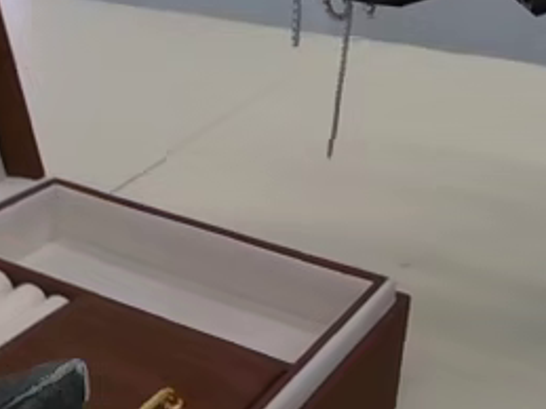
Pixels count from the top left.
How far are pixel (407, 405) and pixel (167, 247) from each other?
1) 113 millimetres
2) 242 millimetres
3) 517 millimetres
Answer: 1)
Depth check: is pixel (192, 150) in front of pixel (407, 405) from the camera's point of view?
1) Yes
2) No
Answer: 2)
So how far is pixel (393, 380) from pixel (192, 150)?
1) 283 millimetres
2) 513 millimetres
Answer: 1)
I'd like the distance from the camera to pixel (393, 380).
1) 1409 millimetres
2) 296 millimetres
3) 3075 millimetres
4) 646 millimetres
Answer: 2)
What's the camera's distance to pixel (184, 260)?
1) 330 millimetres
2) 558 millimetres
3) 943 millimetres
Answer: 1)
